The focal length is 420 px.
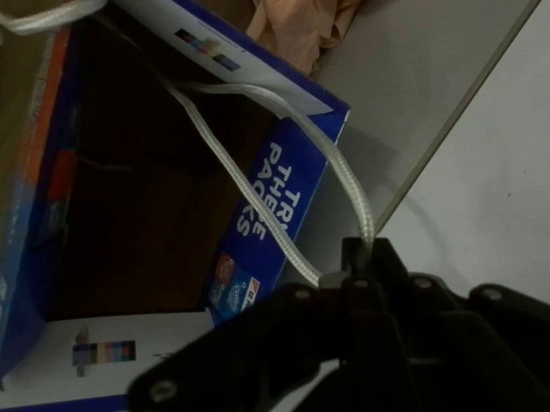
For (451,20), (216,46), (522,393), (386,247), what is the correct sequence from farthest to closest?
(451,20) → (216,46) → (386,247) → (522,393)

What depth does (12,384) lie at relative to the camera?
0.26 metres

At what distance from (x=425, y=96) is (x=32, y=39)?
0.34 meters

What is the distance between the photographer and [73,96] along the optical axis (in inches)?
8.76

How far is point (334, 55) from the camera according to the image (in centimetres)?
47.4

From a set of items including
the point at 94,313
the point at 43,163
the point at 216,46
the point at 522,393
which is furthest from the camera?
the point at 94,313

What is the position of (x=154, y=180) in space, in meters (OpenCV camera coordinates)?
(-0.131, -0.028, 0.465)

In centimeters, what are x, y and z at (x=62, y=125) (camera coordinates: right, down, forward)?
(-10.8, -4.1, 21.8)

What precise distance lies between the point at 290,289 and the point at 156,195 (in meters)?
0.38

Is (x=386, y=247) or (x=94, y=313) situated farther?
(x=94, y=313)

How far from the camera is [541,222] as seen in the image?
232 millimetres

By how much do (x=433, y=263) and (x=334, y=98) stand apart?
4.94 inches

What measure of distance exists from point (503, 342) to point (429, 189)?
8.71 inches

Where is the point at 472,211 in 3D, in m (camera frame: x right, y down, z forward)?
(0.128, 0.004, 0.267)

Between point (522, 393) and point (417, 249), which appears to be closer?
point (522, 393)

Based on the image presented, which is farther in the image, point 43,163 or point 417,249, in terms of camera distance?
point 417,249

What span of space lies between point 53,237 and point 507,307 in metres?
0.24

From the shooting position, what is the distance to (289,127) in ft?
1.02

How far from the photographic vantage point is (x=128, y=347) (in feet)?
1.01

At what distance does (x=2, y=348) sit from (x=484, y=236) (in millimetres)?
284

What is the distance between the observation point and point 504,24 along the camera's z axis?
0.31m

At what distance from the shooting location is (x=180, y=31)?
0.796 feet

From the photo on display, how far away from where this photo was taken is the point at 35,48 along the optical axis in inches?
15.00
